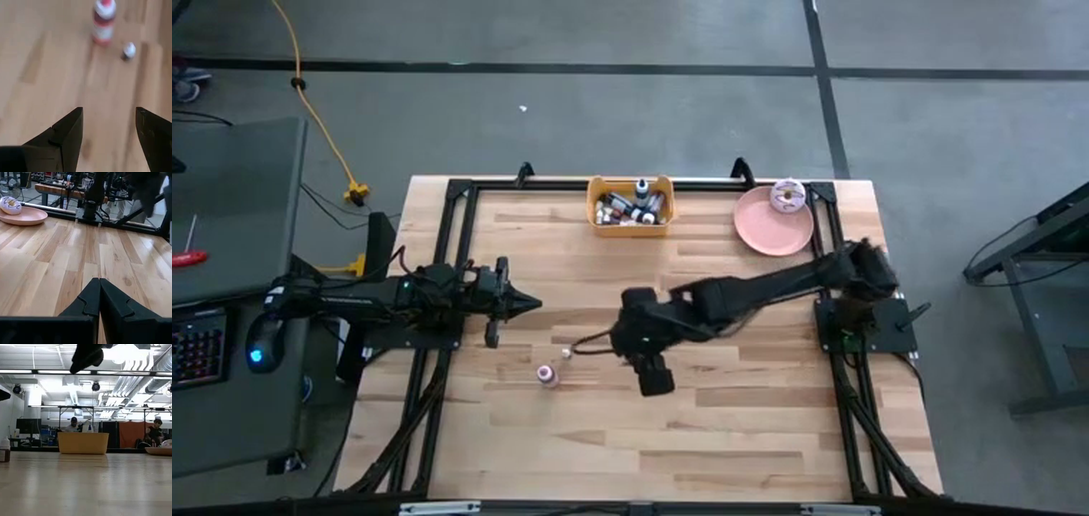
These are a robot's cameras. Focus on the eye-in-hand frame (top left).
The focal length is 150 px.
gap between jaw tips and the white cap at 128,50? Close to 7.0 inches.
